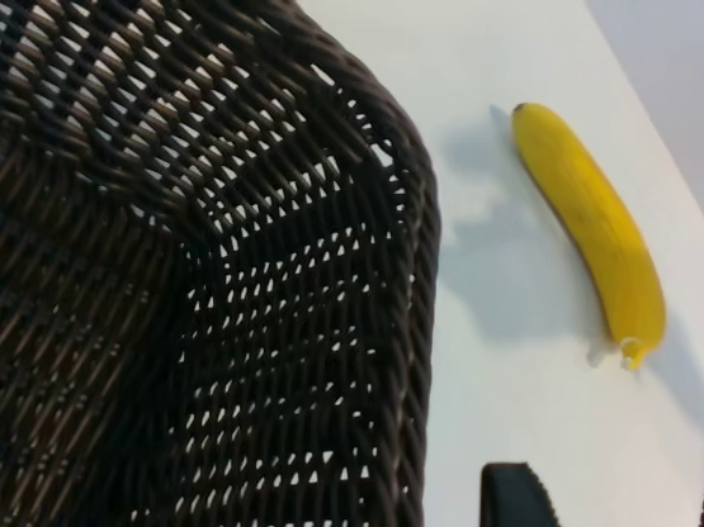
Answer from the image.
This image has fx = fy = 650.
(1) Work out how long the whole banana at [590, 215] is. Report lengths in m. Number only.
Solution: 0.179
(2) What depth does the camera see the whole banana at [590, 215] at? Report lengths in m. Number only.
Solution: 0.434
